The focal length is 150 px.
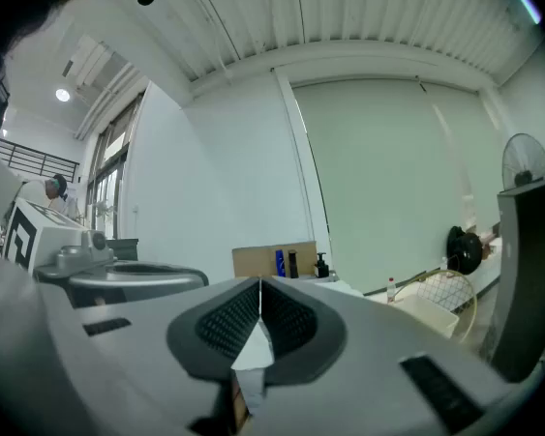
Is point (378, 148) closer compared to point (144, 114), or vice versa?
point (378, 148)

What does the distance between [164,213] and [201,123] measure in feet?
3.295

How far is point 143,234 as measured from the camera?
4.234 ft

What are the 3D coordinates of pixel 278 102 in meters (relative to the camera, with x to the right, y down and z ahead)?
(0.069, -1.011, 1.065)

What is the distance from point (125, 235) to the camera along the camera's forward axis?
4.504ft

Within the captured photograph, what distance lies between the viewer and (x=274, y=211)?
1.034 m

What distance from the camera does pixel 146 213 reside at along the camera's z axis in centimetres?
129.4

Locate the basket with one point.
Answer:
(435, 312)

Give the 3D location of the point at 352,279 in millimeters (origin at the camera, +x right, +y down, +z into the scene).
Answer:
(639, 497, 1063)

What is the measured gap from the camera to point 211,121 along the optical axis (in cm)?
118.4

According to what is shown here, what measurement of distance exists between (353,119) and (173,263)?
217.2 cm

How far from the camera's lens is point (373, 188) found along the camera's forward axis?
107.3cm

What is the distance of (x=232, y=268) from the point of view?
1.072m

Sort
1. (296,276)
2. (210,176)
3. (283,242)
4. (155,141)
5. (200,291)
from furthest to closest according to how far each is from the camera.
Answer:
(155,141), (210,176), (283,242), (296,276), (200,291)

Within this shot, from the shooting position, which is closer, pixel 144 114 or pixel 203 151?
pixel 203 151

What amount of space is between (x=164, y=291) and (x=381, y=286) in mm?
1460

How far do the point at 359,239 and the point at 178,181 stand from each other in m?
1.680

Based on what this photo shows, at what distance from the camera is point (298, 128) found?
99.7 cm
